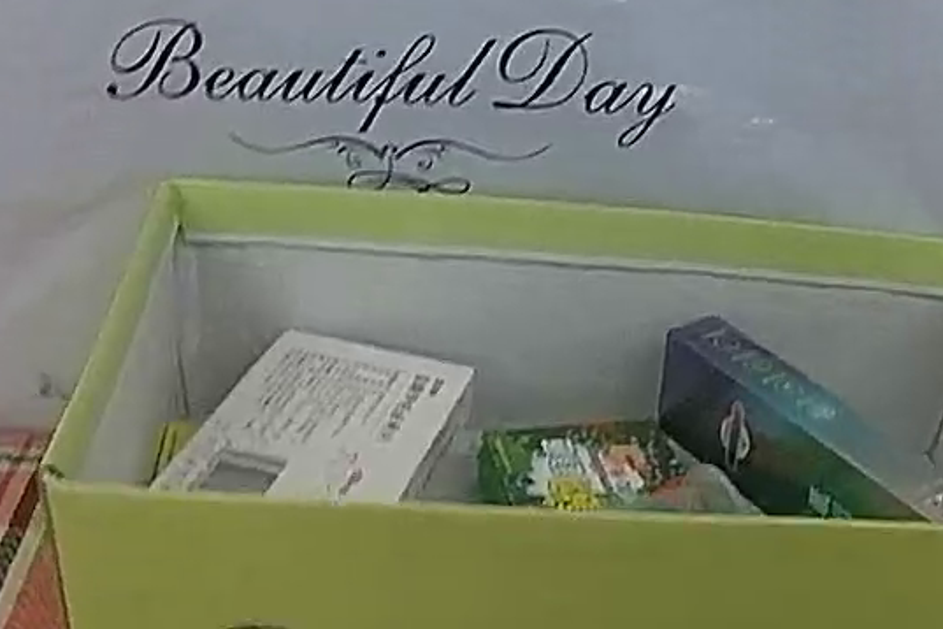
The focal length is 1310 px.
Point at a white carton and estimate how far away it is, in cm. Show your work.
Position in the image: (322, 415)
Opposite edges: (212, 411), (461, 427)
Size in pixels = sqrt((461 - 212)**2 + (427 - 411)**2) = 250 px
Real size ~ 7.4 cm
Distance from the camera = focal length * real size / size in pixels = 1310 * 7.4 / 250 = 38.8 cm
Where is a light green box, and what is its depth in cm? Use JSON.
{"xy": [611, 596], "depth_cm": 29.2}
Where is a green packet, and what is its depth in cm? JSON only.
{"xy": [594, 464], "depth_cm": 41.1}
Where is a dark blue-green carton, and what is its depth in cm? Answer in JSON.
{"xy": [796, 420], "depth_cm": 37.3}
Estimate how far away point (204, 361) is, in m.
0.43
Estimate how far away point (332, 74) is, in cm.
38.4
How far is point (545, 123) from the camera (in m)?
0.40
